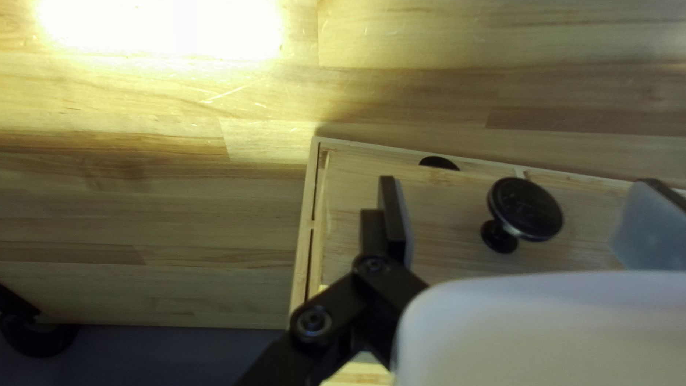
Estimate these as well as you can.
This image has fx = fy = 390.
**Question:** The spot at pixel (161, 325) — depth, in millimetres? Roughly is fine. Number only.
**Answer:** 613

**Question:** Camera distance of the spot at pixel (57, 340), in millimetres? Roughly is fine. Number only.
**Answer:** 594

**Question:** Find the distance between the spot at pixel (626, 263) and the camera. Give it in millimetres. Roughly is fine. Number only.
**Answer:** 137

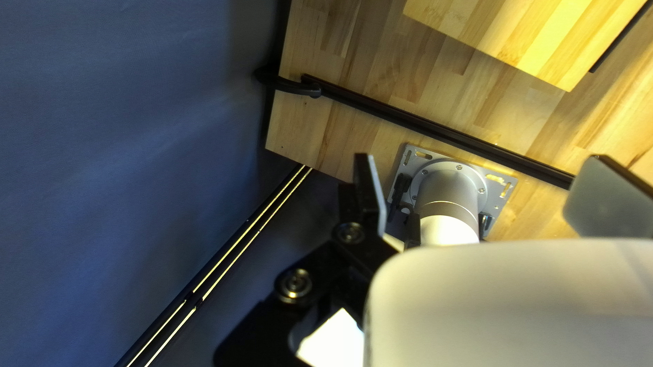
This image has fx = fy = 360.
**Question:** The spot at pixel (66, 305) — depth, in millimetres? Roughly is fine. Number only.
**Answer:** 402

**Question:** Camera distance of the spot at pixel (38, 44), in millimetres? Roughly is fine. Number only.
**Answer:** 270

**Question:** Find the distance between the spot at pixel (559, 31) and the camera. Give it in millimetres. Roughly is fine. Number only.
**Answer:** 343

